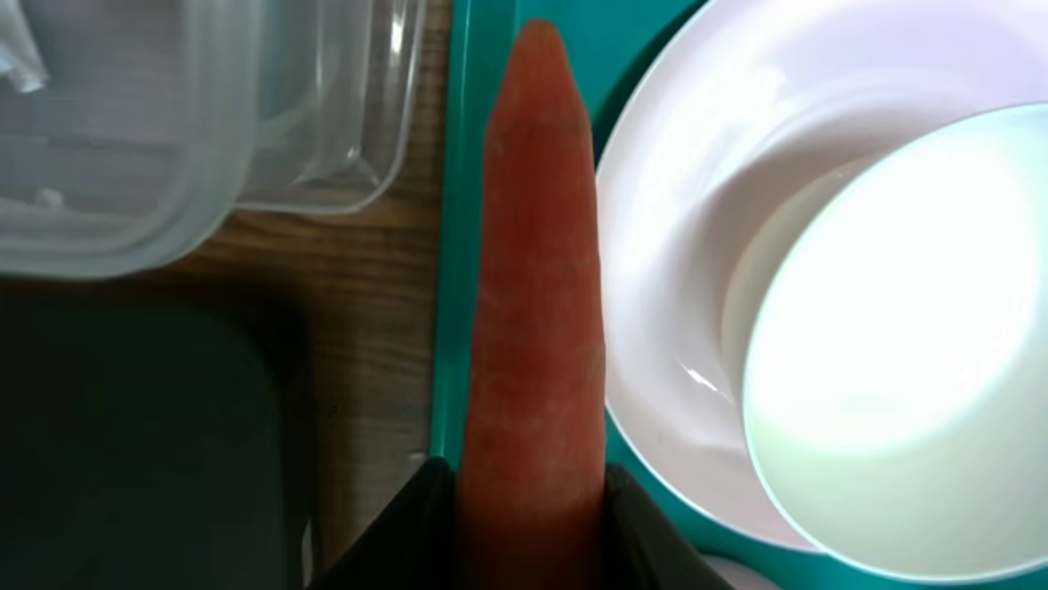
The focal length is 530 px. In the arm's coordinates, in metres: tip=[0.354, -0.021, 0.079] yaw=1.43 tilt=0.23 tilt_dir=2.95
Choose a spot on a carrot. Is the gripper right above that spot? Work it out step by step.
Carrot: pixel (529, 494)
Spot straight below the gripper: (520, 485)
Offset right in the image: about 0.001 m
Offset up in the image: about 0.011 m
Image right, in the arm's axes = (cos(yaw), sin(yaw)) = (cos(1.43), sin(1.43)) = (0.140, 0.990)
Image up, in the arm's axes = (-sin(yaw), cos(yaw)) = (-0.990, 0.140)
Move = offset right * image right + offset up * image up = 0.001 * (0.140, 0.990) + 0.011 * (-0.990, 0.140) = (-0.011, 0.003) m
Goal = tip + move = (0.354, -0.021) + (-0.011, 0.003) = (0.343, -0.018) m
Length of the move = sqrt((-0.011)^2 + 0.003^2) = 0.011 m
Lined up (within 0.02 m)? 0.011 < 0.02, so yes
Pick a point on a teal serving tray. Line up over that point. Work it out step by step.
Teal serving tray: pixel (616, 31)
Spot straight below the gripper: (520, 485)
Offset right in the image: about 0.027 m
Offset up in the image: about 0.095 m
Image right, in the arm's axes = (cos(yaw), sin(yaw)) = (cos(1.43), sin(1.43)) = (0.140, 0.990)
Image up, in the arm's axes = (-sin(yaw), cos(yaw)) = (-0.990, 0.140)
Move = offset right * image right + offset up * image up = 0.027 * (0.140, 0.990) + 0.095 * (-0.990, 0.140) = (-0.090, 0.040) m
Goal = tip + move = (0.354, -0.021) + (-0.090, 0.040) = (0.264, 0.019) m
Length of the move = sqrt((-0.090)^2 + 0.040^2) = 0.098 m
Lined up already (within 0.02 m)? 0.098 >= 0.02, so no
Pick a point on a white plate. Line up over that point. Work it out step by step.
White plate: pixel (795, 84)
Spot straight below the gripper: (520, 485)
Offset right in the image: about 0.077 m
Offset up in the image: about 0.081 m
Image right, in the arm's axes = (cos(yaw), sin(yaw)) = (cos(1.43), sin(1.43)) = (0.140, 0.990)
Image up, in the arm's axes = (-sin(yaw), cos(yaw)) = (-0.990, 0.140)
Move = offset right * image right + offset up * image up = 0.077 * (0.140, 0.990) + 0.081 * (-0.990, 0.140) = (-0.069, 0.088) m
Goal = tip + move = (0.354, -0.021) + (-0.069, 0.088) = (0.285, 0.067) m
Length of the move = sqrt((-0.069)^2 + 0.088^2) = 0.112 m
Lined up already (within 0.02 m)? 0.112 >= 0.02, so no
